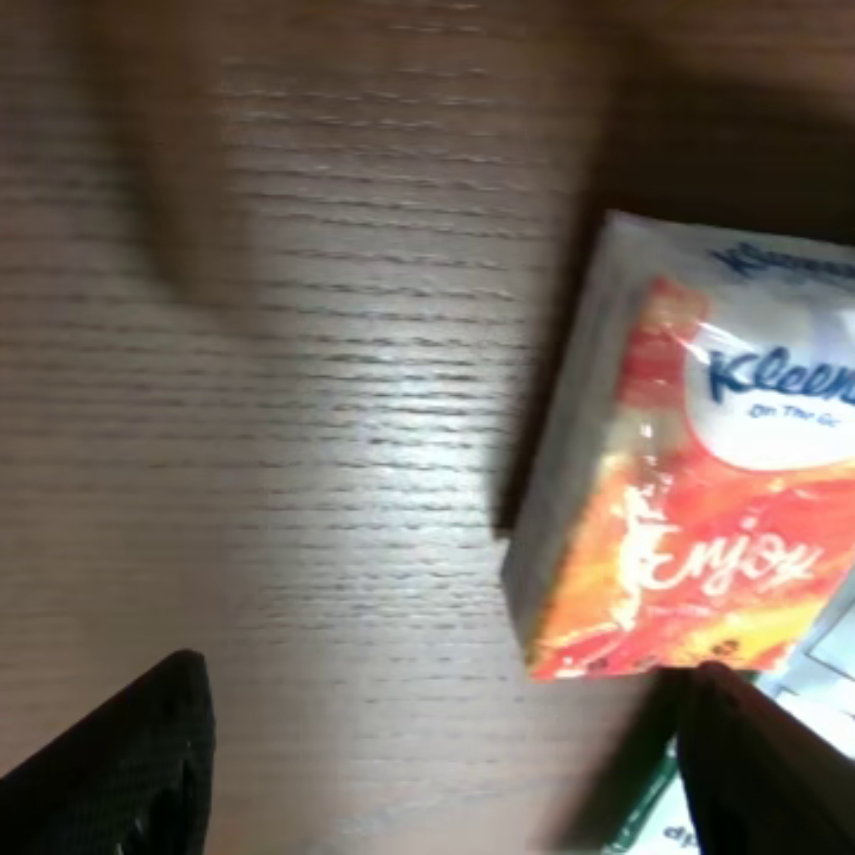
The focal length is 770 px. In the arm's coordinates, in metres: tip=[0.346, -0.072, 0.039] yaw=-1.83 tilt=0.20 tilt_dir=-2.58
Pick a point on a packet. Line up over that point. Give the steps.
Packet: pixel (773, 364)
Where the gripper would land: (409, 461)
Offset right in the picture ≈ 0.041 m
Offset up in the picture ≈ 0.036 m
Picture right, in the arm's axes = (cos(yaw), sin(yaw)) = (cos(-1.83), sin(-1.83)) = (-0.256, -0.967)
Picture up, in the arm's axes = (-sin(yaw), cos(yaw)) = (0.967, -0.256)
Move = offset right × picture right + offset up × picture up = 0.041 × (-0.256, -0.967) + 0.036 × (0.967, -0.256) = (0.024, -0.049) m
Goal = tip + move = (0.346, -0.072) + (0.024, -0.049) = (0.370, -0.121) m
Length of the move = √(0.024² + (-0.049)²) = 0.055 m
Already lined up (within 0.02 m)? 0.055 ≥ 0.02, so no
